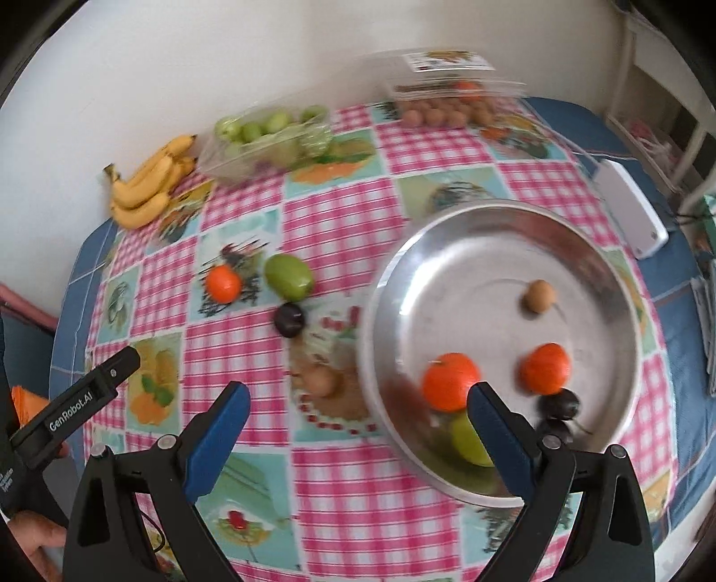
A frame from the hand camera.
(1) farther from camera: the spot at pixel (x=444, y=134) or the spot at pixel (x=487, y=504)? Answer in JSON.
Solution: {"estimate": "spot at pixel (x=444, y=134)"}
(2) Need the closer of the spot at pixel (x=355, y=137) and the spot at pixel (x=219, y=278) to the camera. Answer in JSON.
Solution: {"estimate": "spot at pixel (x=219, y=278)"}
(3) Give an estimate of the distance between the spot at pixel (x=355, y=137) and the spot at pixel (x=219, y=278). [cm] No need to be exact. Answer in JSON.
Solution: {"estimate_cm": 26}
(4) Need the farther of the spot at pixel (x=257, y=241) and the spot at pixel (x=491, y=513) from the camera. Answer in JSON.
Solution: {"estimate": "spot at pixel (x=257, y=241)"}
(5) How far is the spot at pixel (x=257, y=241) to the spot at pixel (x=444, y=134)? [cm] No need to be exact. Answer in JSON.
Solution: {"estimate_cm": 27}
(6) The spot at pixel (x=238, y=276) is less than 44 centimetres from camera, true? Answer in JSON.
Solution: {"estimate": true}
